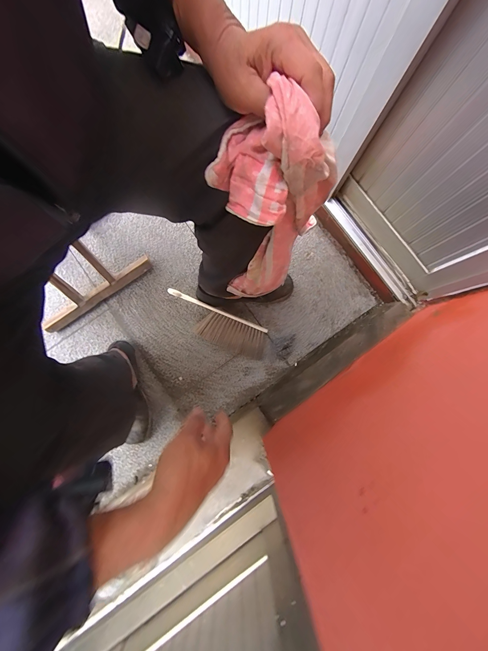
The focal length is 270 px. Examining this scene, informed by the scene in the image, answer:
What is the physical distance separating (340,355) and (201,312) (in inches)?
14.74

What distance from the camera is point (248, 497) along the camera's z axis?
1.981ft

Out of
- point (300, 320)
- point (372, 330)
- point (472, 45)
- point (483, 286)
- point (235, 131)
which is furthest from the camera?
point (300, 320)

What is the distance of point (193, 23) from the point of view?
0.268 meters

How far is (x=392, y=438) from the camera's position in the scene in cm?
54.2

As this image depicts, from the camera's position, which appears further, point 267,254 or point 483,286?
point 483,286

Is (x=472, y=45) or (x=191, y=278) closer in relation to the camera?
(x=472, y=45)

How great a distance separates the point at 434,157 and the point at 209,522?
33.68 inches

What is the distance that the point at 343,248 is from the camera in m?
0.771

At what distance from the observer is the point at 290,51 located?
236 mm

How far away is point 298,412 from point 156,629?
497 millimetres

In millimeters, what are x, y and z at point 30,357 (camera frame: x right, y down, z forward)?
(-279, 42, 359)

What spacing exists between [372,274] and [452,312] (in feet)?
0.716

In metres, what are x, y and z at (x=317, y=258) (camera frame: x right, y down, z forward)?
(0.208, -0.190, 0.772)

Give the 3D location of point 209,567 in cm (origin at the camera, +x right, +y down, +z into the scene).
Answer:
(-7.0, 48.3, 54.8)

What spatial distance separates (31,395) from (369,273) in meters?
0.757

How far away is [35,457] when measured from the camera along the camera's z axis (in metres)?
0.303

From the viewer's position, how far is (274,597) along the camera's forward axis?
406mm

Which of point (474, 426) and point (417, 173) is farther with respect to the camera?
point (417, 173)

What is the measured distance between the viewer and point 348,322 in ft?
2.472

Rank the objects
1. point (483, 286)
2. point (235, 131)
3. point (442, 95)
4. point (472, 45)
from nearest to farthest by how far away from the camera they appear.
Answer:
point (235, 131) < point (472, 45) < point (442, 95) < point (483, 286)

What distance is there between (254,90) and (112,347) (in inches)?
22.43

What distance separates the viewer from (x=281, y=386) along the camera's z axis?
64.9 cm
